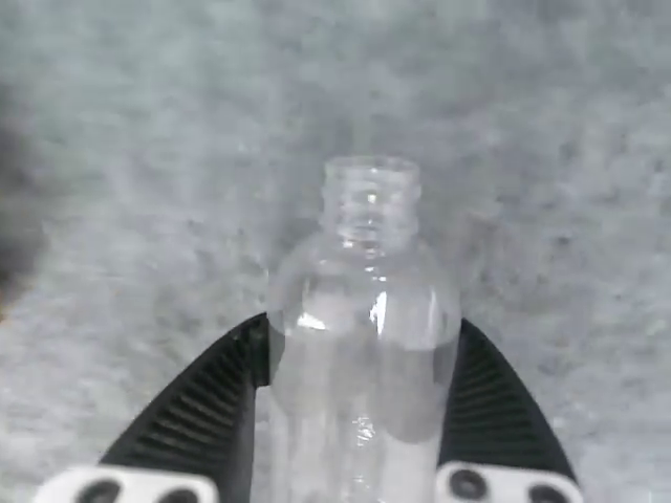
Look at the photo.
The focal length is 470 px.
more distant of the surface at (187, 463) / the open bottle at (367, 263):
the open bottle at (367, 263)
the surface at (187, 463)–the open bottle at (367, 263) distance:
5.6 cm
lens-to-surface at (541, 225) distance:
11.7 cm
